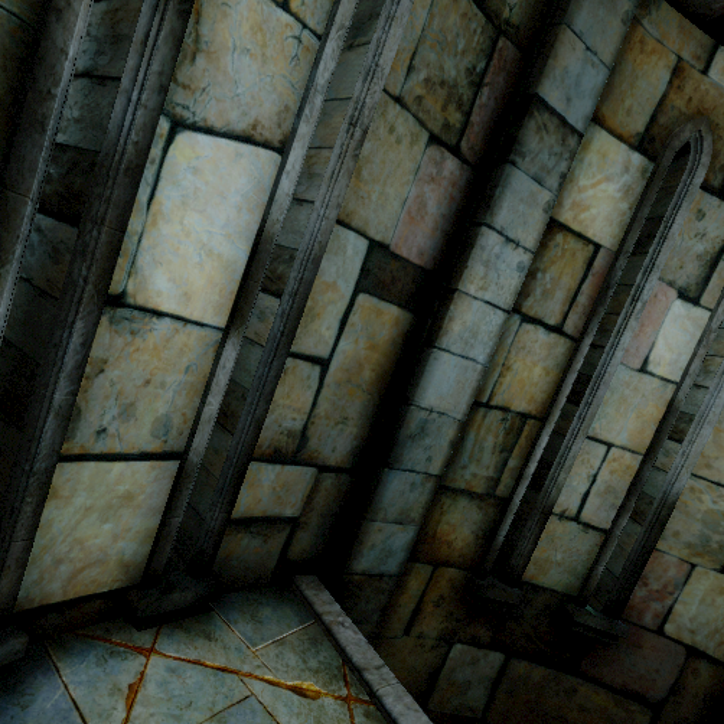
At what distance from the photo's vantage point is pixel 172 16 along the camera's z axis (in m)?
1.37

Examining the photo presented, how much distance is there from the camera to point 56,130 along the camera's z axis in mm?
1251

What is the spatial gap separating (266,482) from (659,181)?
127 inches

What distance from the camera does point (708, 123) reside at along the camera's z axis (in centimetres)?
331

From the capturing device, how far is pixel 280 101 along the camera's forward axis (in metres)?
1.81

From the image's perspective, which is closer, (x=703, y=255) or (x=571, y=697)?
(x=703, y=255)

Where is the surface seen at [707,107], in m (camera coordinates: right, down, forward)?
(2.29, -1.70, 3.33)

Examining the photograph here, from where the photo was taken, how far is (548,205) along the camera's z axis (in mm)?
2886

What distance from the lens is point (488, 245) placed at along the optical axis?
8.98 feet

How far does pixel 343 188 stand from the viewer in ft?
7.01

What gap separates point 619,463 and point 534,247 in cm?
188

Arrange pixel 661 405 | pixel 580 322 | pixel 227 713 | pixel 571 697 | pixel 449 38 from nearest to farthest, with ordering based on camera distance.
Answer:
pixel 227 713 → pixel 449 38 → pixel 580 322 → pixel 661 405 → pixel 571 697

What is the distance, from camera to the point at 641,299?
342 centimetres

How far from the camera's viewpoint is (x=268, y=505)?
8.18 ft

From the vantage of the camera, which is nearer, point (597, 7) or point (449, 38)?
point (449, 38)

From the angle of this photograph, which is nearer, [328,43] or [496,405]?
[328,43]

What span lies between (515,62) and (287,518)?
2.84 meters

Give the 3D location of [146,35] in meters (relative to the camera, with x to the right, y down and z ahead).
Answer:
(-0.65, -0.98, 1.36)

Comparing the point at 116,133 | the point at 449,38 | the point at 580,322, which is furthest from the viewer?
the point at 580,322

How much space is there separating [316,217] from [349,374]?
2.88ft

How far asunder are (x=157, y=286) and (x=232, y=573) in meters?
1.66

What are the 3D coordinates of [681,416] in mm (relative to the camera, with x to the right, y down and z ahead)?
(2479, 432, 3822)

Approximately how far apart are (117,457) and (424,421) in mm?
1736
